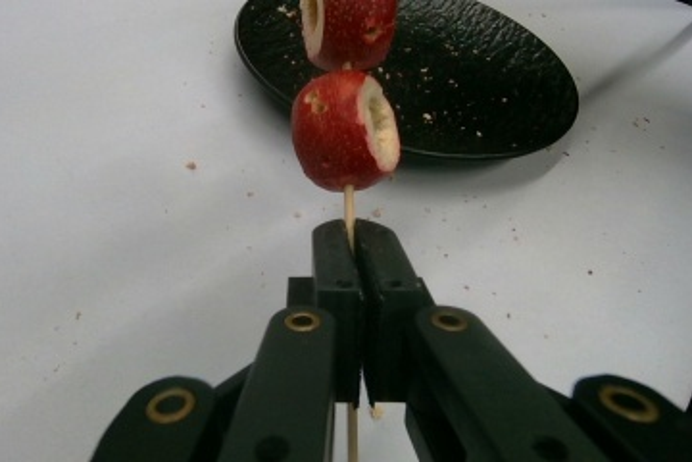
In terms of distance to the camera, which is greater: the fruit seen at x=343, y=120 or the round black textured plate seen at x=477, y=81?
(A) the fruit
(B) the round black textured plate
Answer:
B
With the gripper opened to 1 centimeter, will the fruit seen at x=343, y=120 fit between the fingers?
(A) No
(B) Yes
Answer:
A
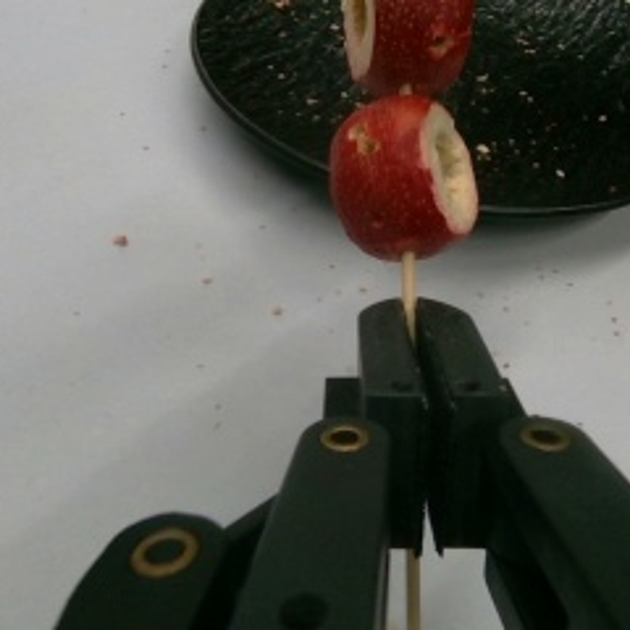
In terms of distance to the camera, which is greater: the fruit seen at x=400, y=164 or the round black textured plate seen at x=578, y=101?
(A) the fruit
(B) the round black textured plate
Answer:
B
